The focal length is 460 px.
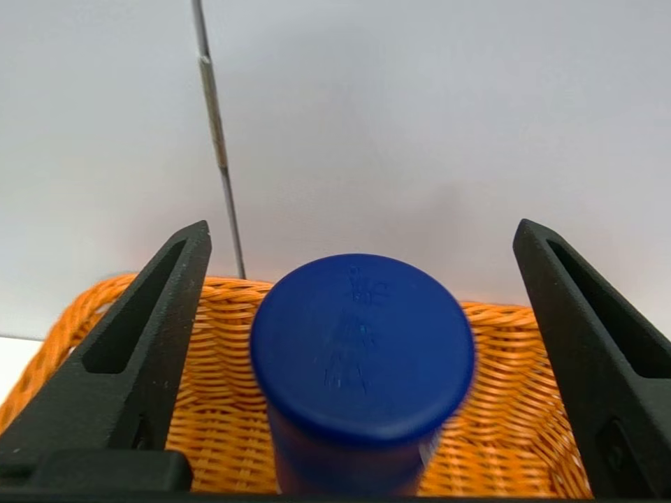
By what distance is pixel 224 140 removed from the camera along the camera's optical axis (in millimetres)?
189

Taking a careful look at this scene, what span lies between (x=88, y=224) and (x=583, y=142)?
23.5 cm

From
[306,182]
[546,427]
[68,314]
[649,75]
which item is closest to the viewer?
[649,75]

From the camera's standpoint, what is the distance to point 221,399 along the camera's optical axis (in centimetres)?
27.6

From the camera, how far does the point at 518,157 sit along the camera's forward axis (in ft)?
0.601

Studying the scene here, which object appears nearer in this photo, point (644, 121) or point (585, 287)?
point (585, 287)

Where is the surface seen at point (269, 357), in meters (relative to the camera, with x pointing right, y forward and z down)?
(-0.014, 0.095, 0.022)

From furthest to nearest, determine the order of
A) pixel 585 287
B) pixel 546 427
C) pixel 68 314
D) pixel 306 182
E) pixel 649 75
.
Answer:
pixel 546 427
pixel 68 314
pixel 306 182
pixel 649 75
pixel 585 287

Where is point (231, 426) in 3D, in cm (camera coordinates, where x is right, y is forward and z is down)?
(-6.3, 27.2, 10.6)

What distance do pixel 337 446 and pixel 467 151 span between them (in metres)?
0.135

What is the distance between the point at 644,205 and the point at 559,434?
131mm

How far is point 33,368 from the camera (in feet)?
0.657

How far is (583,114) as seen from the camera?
16.7 centimetres

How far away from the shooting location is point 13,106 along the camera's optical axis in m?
0.186

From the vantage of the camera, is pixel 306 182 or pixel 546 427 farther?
pixel 546 427

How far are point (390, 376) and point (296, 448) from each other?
0.084ft

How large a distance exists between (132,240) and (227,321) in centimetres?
6.7

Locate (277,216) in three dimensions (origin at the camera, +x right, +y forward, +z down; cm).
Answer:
(-2.8, 21.7, -1.7)

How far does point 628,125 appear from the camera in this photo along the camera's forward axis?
16.9 centimetres

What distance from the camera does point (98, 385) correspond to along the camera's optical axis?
0.071 metres

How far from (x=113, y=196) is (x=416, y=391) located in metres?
0.189

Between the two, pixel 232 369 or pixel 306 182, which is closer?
pixel 306 182

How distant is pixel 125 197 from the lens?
0.717 feet
